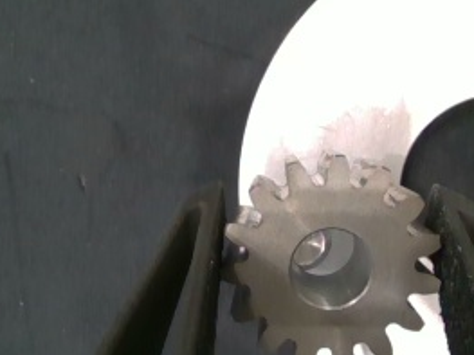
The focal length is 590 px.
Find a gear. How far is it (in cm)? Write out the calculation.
Position in the image: (305, 296)
Edges: (229, 263), (417, 263)
Size in the image = 417 - 229 = 188 px
Physical size ≈ 3.6 cm
Depth = focal length · physical size / size in the image = 590 · 3.6 / 188 = 11.3 cm
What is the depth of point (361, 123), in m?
0.156
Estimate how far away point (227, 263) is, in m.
0.112
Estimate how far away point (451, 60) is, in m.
0.153
